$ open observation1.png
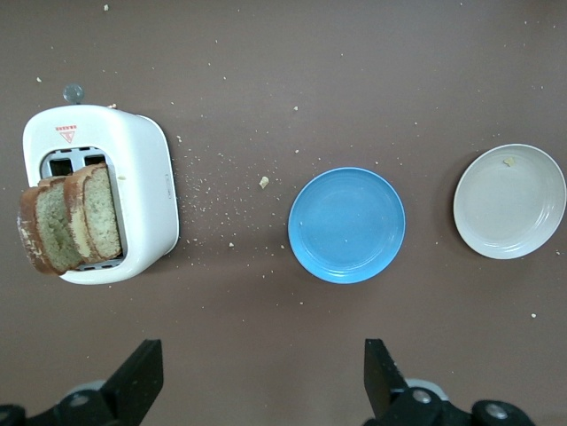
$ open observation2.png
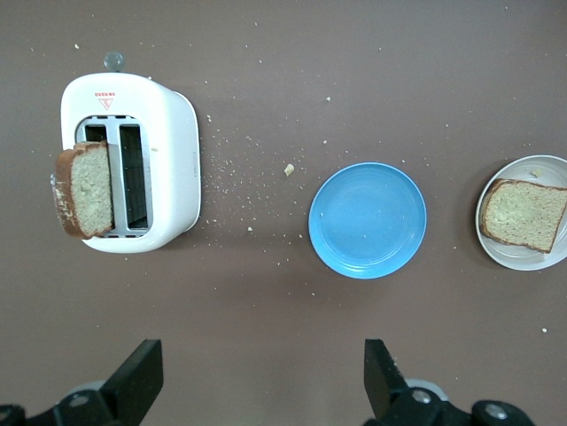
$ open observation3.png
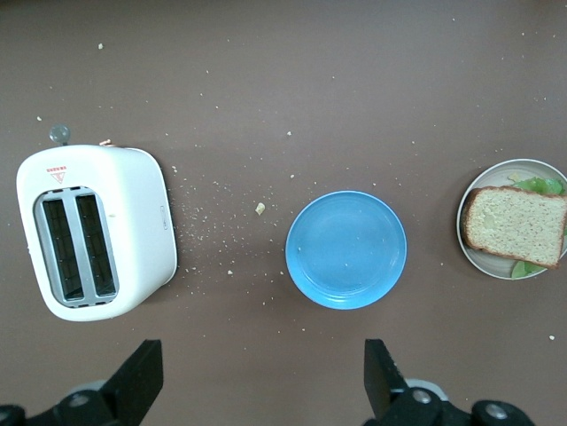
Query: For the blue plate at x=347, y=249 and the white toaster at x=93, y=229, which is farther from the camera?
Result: the blue plate
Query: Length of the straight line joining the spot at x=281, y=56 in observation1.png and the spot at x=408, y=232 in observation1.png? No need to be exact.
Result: 37 cm
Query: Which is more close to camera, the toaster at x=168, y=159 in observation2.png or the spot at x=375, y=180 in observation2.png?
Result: the toaster at x=168, y=159 in observation2.png
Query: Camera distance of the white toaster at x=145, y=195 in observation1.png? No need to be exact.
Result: 44 cm
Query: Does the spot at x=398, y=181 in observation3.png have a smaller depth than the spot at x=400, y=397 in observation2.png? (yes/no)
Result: no
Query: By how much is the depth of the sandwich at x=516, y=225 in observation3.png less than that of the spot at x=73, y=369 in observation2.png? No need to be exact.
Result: 12 cm
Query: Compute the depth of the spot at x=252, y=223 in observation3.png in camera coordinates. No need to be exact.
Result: 58 cm
